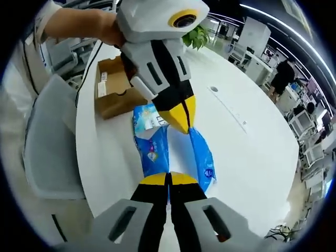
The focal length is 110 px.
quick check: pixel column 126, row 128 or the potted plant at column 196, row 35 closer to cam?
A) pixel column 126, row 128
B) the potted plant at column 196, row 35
A
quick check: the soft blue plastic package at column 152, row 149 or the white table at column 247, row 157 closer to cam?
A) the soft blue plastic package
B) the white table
A
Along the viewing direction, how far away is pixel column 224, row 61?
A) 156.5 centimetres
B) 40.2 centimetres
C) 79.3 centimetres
C
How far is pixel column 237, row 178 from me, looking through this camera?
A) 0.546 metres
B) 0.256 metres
B
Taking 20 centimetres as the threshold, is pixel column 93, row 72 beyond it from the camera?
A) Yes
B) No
A
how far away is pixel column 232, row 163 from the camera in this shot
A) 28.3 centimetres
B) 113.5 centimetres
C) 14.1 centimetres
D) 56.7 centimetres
A
